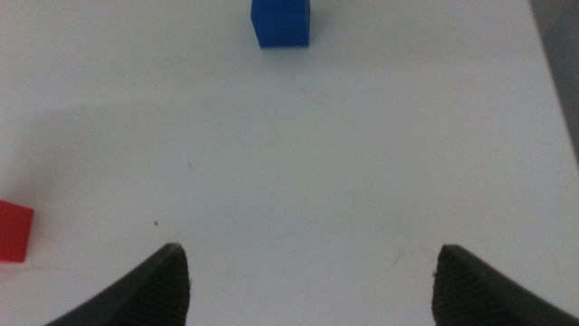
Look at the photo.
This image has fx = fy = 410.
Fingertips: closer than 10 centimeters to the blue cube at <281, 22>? Nope
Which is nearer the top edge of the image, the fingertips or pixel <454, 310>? The fingertips
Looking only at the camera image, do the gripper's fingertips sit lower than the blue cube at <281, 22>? Yep
